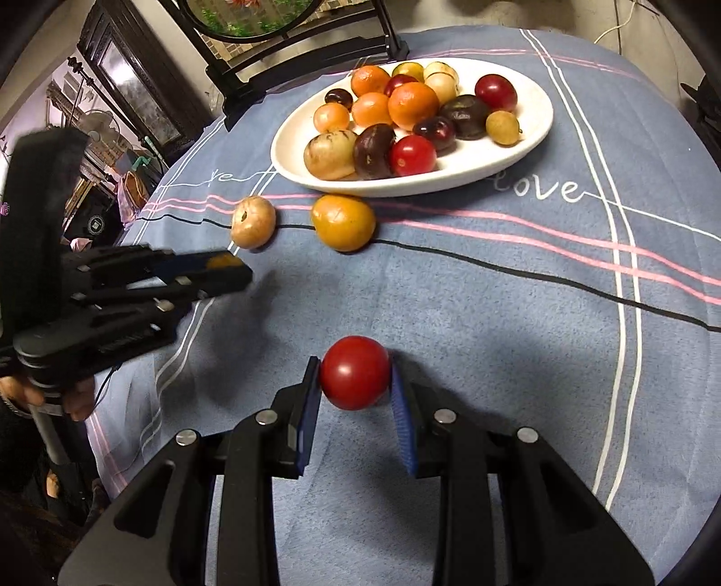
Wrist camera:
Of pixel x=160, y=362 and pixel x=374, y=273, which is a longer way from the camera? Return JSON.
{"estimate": "pixel x=160, y=362"}

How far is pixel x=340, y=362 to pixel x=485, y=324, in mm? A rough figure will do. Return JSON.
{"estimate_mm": 76}

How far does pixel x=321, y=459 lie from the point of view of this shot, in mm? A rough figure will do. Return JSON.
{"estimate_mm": 131}

